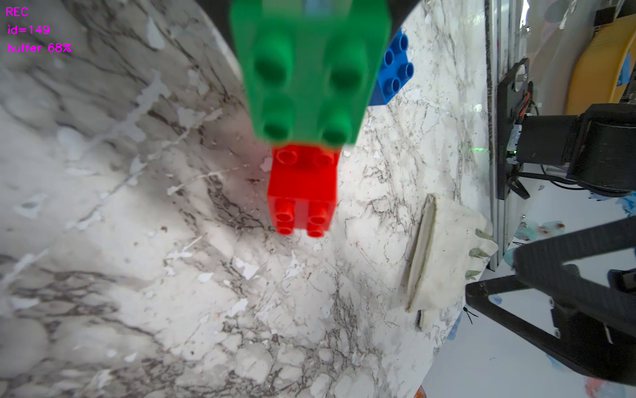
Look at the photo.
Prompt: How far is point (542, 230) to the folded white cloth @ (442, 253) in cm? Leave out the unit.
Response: 42.4

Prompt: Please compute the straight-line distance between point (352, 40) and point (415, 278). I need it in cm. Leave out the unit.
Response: 25.1

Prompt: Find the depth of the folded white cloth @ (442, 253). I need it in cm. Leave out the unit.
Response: 29.6

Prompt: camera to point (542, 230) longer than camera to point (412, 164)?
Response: Yes.

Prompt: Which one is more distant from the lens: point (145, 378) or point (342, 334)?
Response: point (342, 334)

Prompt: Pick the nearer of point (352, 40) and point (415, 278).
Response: point (352, 40)

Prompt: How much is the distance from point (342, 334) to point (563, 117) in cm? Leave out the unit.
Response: 37.1

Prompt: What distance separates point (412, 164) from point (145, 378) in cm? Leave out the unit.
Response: 23.8

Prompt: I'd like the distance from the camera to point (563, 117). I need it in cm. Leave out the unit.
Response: 28.3

